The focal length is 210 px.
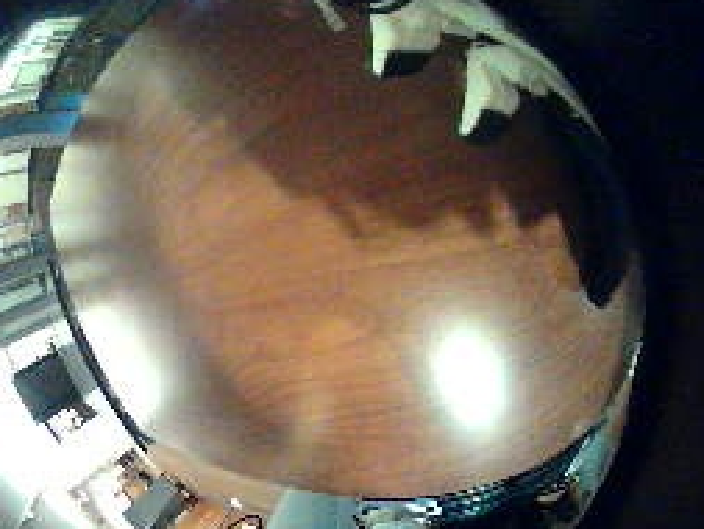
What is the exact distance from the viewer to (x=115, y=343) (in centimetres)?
14.8

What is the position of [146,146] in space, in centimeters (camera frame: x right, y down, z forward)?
(-14.6, -10.8, 10.2)

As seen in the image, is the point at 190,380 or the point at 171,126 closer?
the point at 171,126

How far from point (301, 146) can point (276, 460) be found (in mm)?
256

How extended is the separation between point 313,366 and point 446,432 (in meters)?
0.10

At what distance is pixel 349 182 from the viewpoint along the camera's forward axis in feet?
0.33

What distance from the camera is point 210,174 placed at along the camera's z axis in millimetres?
103

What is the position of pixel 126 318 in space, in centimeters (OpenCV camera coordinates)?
(-24.4, 5.1, 13.4)

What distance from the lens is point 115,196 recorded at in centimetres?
11.2

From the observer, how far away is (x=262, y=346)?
11.7cm

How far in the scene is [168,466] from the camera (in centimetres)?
158.1

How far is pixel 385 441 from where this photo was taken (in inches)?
4.68

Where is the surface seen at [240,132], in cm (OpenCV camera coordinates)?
(-5.4, -7.8, 9.8)

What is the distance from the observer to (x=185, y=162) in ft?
0.34

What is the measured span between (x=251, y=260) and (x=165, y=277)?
0.283ft

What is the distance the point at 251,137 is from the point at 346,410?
0.17 m

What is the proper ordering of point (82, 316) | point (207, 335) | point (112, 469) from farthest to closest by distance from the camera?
point (112, 469) → point (82, 316) → point (207, 335)

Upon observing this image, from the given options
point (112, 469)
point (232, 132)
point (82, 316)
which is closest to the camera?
point (232, 132)

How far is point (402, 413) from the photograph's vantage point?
114mm

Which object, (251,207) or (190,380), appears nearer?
(251,207)

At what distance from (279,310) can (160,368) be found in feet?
0.60

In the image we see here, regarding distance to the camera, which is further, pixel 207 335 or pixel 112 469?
pixel 112 469

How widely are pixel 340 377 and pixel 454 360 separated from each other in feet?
0.21
